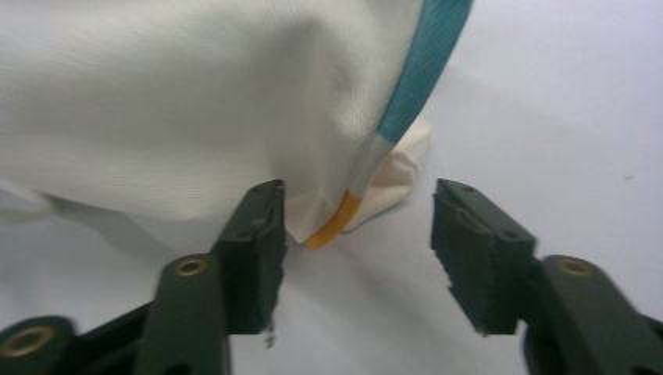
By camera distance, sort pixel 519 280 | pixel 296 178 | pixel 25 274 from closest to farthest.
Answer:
pixel 519 280, pixel 296 178, pixel 25 274

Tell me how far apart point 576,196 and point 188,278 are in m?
0.173

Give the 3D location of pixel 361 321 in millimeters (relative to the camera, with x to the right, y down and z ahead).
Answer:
(12, 52, 133)

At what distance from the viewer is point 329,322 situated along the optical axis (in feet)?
0.436

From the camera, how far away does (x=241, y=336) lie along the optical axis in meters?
0.131

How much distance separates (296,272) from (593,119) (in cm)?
18.3

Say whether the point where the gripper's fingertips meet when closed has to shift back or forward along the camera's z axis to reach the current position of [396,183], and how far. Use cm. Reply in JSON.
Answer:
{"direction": "forward", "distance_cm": 4.7}

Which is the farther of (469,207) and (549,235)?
(549,235)

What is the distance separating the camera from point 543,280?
0.065 m

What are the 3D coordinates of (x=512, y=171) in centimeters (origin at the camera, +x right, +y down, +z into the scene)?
(9.1, -0.8, 17.0)

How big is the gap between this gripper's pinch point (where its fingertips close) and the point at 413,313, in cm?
5.3

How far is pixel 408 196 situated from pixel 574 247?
7.3cm

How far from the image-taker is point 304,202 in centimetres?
13.0

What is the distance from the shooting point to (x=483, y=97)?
8.02 inches

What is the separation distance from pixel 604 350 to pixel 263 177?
4.07 inches

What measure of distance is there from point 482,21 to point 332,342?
250mm

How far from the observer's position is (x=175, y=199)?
0.415 ft

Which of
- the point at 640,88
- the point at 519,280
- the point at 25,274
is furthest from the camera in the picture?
the point at 640,88

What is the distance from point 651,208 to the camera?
0.503 ft

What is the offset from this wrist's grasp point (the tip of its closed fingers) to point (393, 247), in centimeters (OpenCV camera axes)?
(1.9, 2.0, 3.7)

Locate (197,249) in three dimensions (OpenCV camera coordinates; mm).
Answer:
(-61, 29, 155)

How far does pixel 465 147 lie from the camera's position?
0.181 m

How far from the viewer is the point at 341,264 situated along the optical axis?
0.480 ft

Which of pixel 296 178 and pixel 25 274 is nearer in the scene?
pixel 296 178

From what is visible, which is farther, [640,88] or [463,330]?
[640,88]

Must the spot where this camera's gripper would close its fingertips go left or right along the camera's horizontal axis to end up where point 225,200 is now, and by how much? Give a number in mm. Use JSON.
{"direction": "left", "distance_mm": 49}

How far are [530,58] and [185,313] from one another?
25.3cm
